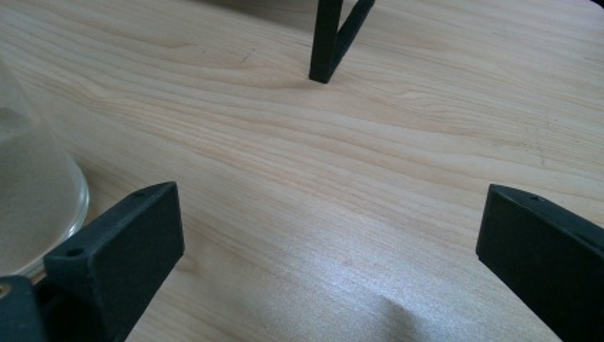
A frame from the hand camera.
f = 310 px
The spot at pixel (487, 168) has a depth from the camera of 4.9 inches.
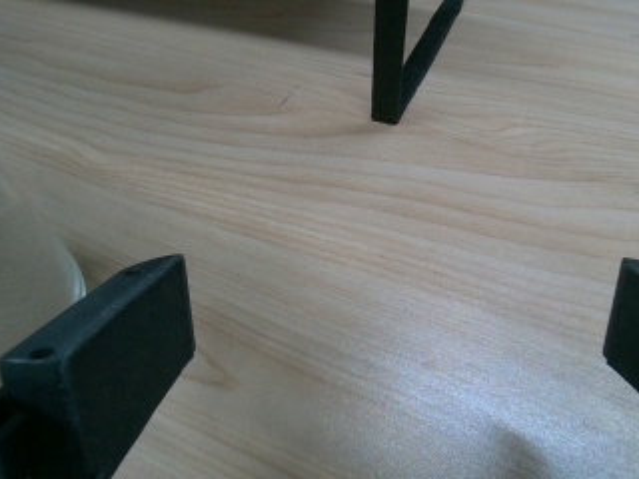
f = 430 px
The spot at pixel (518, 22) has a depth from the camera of 8.3 inches.
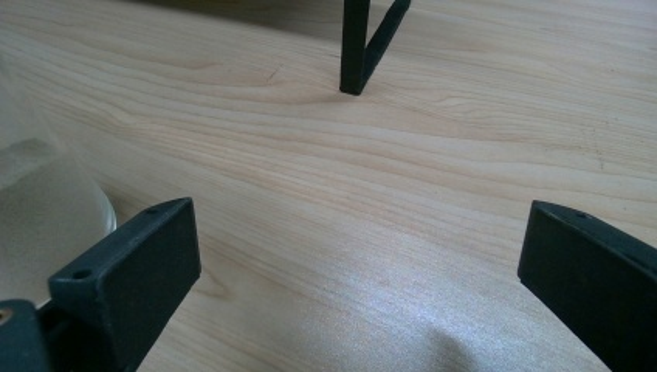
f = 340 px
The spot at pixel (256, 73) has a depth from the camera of 6.5 inches.
